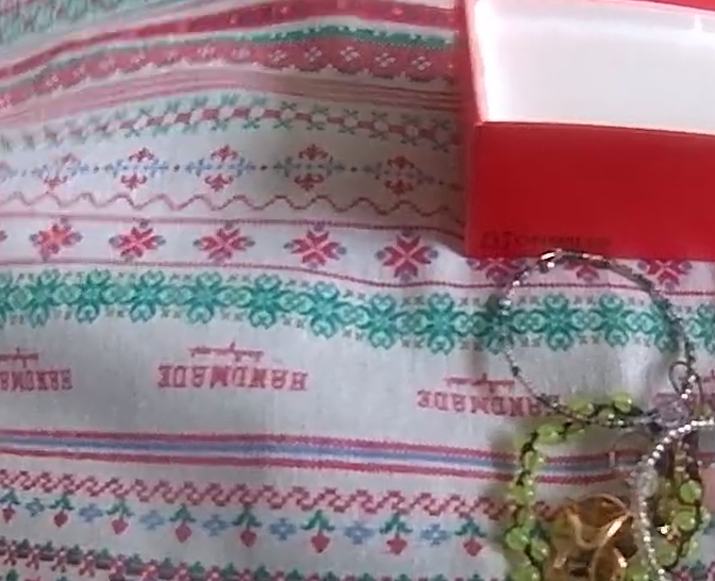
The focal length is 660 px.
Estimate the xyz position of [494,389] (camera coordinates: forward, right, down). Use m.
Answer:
(0.183, 0.039, 0.028)

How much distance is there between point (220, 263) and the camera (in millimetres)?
199

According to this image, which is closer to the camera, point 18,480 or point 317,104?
point 18,480

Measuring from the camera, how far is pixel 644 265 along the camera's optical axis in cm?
20.2

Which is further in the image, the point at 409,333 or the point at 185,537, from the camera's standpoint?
the point at 409,333

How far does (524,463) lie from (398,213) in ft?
0.299

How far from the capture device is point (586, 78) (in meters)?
0.198

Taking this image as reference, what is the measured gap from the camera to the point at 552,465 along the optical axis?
0.167m

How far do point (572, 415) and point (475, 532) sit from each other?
0.043 metres

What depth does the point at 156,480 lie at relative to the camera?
169mm

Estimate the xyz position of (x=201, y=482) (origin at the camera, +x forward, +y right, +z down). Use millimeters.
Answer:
(166, -42, 50)

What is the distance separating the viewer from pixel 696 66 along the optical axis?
20.0 centimetres

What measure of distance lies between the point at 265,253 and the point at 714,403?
0.472 feet

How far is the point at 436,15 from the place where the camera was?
0.875 ft

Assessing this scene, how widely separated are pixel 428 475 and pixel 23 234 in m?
0.154

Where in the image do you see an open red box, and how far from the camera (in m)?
(702, 203), 0.175 m

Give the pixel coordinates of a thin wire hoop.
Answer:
(591,331)

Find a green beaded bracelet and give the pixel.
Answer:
(601, 517)

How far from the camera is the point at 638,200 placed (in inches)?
7.00

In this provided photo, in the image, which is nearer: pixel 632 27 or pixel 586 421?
pixel 586 421
